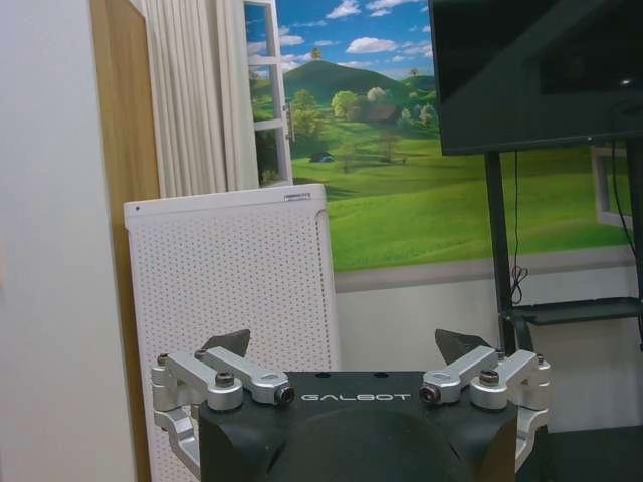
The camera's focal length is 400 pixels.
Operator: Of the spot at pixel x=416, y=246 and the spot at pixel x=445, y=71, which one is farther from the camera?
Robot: the spot at pixel x=416, y=246
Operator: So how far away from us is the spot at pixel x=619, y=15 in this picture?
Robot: 1.25 metres
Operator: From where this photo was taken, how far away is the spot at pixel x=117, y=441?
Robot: 1.12 metres
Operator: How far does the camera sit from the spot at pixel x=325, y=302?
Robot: 1.05 metres
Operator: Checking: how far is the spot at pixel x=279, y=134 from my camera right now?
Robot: 1.56 metres
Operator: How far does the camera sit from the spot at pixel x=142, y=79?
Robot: 1.36 metres
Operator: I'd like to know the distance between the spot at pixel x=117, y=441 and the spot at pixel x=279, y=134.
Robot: 1.17 metres
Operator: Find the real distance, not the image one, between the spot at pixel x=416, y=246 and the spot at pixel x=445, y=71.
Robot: 0.63 metres
